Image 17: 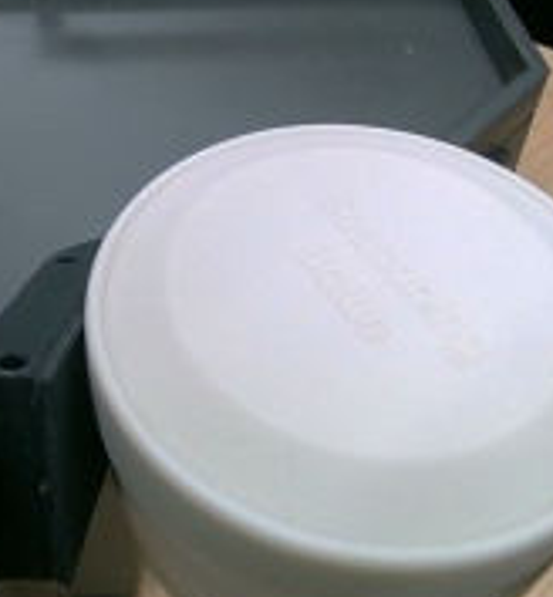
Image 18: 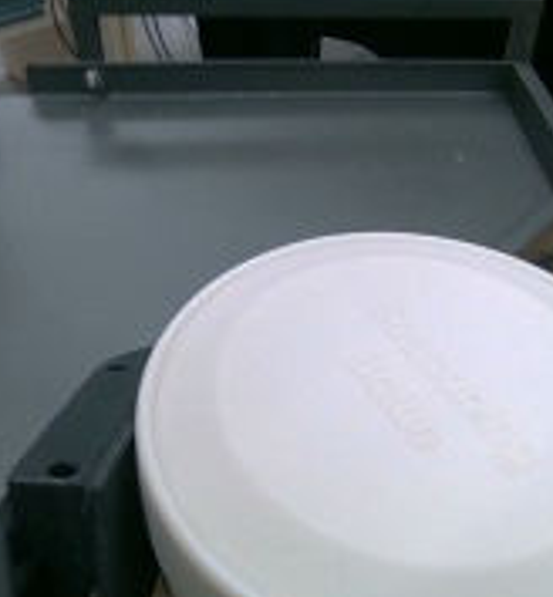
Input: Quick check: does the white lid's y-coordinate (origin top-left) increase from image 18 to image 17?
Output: No
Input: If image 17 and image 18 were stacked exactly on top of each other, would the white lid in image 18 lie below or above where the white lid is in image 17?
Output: Below
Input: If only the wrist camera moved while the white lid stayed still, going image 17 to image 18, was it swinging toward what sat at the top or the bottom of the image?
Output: The top
